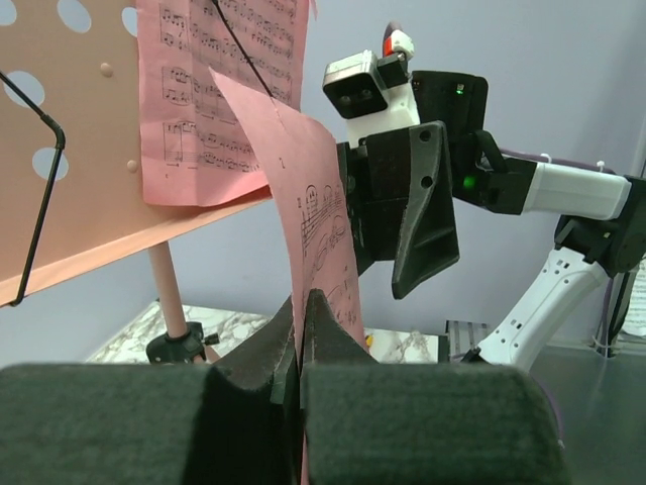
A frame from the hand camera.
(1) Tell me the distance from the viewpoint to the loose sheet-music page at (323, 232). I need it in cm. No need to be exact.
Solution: 14
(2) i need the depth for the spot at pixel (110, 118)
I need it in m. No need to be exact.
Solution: 0.27
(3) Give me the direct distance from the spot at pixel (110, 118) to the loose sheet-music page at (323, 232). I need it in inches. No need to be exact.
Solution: 8
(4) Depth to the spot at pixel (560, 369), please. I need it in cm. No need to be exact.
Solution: 74
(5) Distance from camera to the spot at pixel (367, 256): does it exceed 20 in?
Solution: no
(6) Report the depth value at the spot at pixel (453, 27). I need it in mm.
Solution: 665
